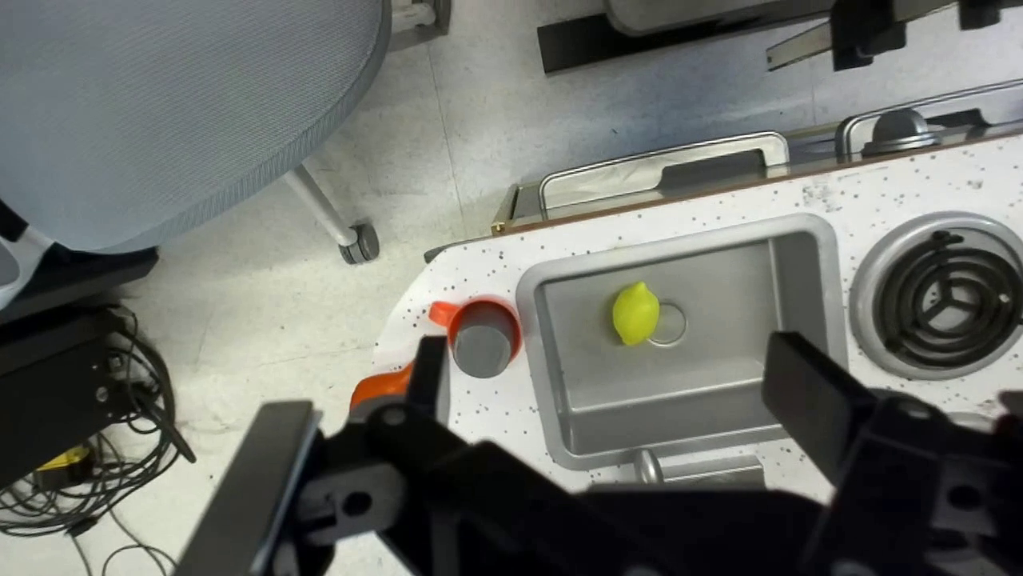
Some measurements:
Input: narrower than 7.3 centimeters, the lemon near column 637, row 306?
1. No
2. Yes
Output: 2
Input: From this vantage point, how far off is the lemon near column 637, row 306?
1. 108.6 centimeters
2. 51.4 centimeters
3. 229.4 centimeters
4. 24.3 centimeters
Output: 2
